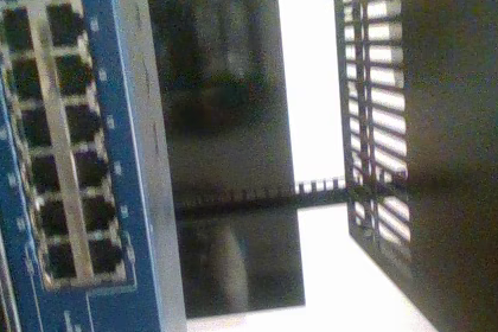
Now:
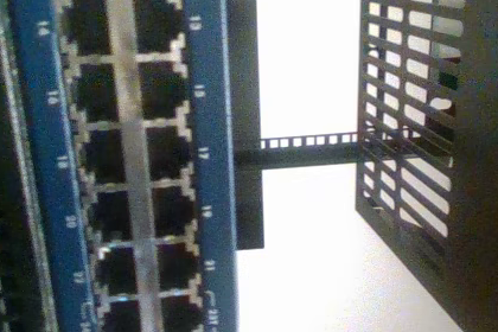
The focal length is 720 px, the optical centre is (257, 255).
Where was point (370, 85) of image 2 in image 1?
[353, 120]
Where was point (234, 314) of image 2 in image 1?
[146, 254]
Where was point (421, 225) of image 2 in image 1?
[394, 235]
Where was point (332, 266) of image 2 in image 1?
[376, 319]
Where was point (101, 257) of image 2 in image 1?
[37, 207]
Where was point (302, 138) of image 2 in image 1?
[312, 183]
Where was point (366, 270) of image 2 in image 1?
[412, 323]
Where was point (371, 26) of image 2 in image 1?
[349, 68]
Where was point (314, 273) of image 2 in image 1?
[359, 327]
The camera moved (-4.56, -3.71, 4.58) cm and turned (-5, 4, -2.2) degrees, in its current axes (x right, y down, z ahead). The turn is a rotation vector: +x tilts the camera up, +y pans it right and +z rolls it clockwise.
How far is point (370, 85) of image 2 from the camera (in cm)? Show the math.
Match in image 1: (353, 120)
Lens distortion: small
With the camera's turn undone = (353, 120) rotated by (5, -4, 2.2) degrees = (310, 58)
Parallax in x = 310 − 370 = -60 px
Pixels from centre = 310 − 257 = 53 px
Depth = (focal length × move right − pixels from centre × move ahead) ÷ parallax = (720 × (-4.56) − 53 × 4.58) ÷ (-60) = (-3283.2 − 242.74) ÷ (-60) = -3525.94 ÷ (-60) = 58.8 cm
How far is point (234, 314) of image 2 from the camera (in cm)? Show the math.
Match in image 1: (146, 254)
Lens distortion: small
With the camera's turn undone = (146, 254) rotated by (5, -4, 2.2) degrees = (95, 185)
Parallax in x = 95 − 234 = -139 px
Pixels from centre = 95 − 257 = -162 px
Depth = (focal length × move right − pixels from centre × move ahead) ÷ parallax = (720 × (-4.56) − (-162) × 4.58) ÷ (-139) = (-3283.2 − (-741.96)) ÷ (-139) = -2541.24 ÷ (-139) = 18.3 cm
